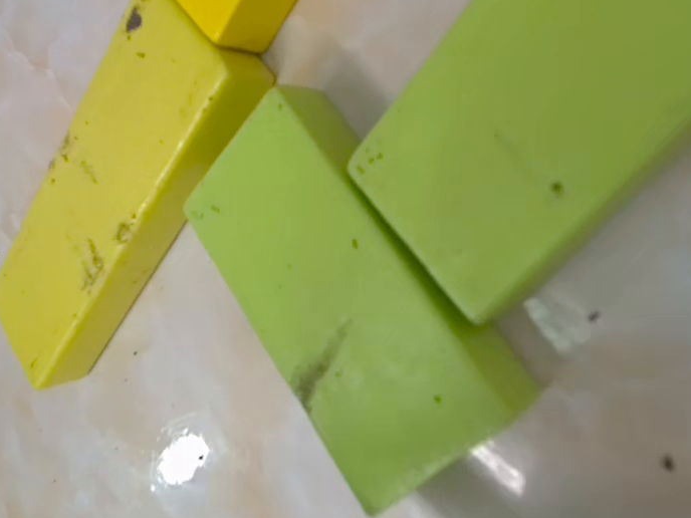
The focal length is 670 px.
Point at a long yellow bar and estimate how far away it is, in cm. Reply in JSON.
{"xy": [171, 99], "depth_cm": 12.4}
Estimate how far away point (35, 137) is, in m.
0.17
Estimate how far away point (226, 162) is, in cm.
11.8
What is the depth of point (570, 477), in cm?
10.1
